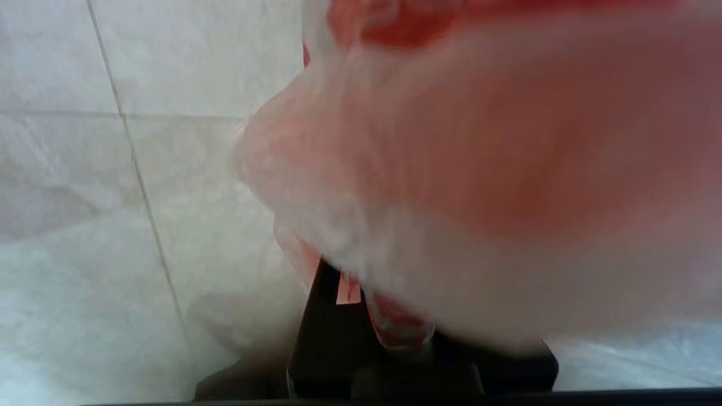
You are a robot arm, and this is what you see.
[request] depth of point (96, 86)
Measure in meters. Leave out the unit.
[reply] 0.328
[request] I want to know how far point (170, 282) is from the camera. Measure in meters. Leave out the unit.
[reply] 0.447
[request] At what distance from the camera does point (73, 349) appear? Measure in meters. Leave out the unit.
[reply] 0.499
